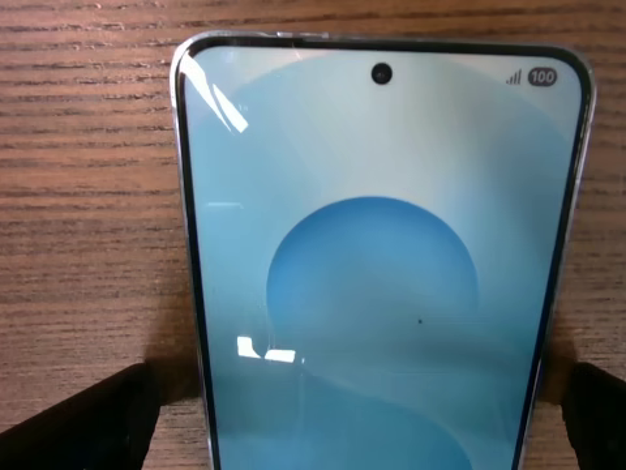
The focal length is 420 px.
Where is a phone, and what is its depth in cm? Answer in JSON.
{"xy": [381, 152], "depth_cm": 8.0}
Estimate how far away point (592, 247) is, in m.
0.09
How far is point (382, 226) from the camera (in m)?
0.08
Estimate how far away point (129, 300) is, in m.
0.09
